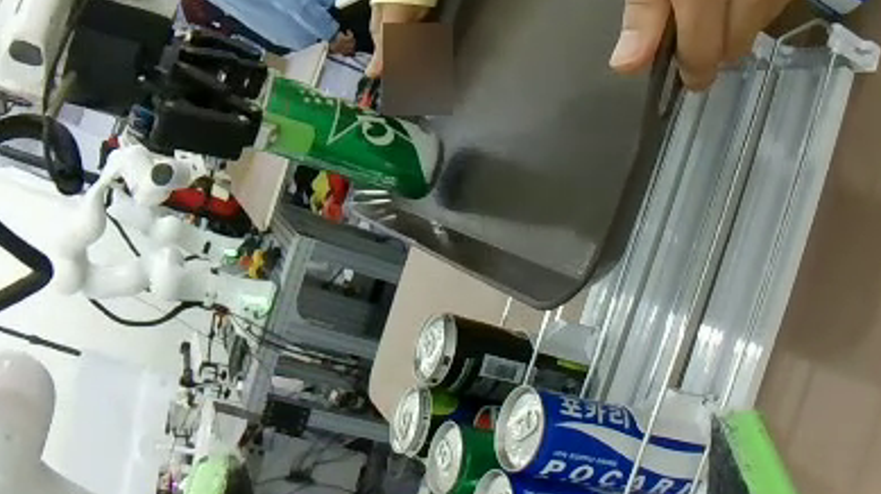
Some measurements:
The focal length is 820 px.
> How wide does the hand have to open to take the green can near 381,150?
About 1.8 inches
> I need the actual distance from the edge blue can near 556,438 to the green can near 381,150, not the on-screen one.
About 9.2 inches
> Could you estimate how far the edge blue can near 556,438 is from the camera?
About 18.1 inches
